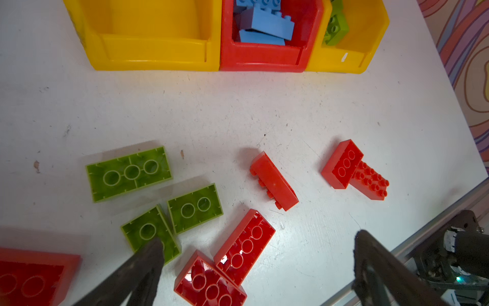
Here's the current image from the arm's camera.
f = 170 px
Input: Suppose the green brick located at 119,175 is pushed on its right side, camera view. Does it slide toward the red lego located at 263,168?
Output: No.
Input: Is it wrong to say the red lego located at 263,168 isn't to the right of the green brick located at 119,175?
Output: Yes.
